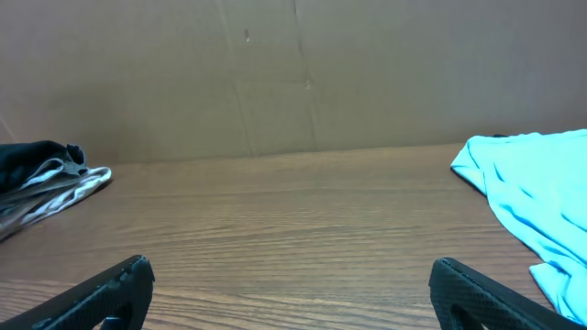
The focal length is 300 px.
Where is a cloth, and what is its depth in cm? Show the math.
Pixel: (49, 202)
Edge pixels: (48, 191), (58, 211)
Span in pixels = √((58 - 48)² + (211 - 191)²) = 22 px
Real span ≈ 4.2 cm
Distance = focal length · real span / span in pixels = 300 · 4.2 / 22 = 57.3 cm
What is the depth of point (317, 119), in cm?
62.5
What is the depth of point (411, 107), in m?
0.58
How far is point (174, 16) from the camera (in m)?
0.58
